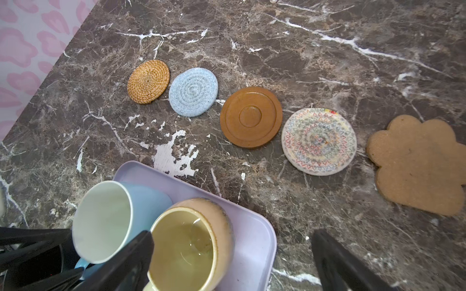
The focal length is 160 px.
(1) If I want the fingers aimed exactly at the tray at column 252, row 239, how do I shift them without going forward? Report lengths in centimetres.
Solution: 3.3 right / 13.6 down
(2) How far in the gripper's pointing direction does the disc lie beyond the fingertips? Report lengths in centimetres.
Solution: 21.8
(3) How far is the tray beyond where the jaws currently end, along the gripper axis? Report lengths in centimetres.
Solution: 9.5
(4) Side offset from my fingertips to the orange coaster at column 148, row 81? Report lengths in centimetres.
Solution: 18.2 left
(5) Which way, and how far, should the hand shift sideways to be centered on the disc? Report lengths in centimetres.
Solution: 3.8 right
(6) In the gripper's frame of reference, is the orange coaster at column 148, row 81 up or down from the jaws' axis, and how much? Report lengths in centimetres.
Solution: 4.2 up
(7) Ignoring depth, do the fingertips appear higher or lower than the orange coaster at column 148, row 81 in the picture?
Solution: lower
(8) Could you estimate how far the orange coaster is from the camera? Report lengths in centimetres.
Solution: 36.9
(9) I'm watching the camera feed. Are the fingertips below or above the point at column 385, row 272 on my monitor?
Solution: above
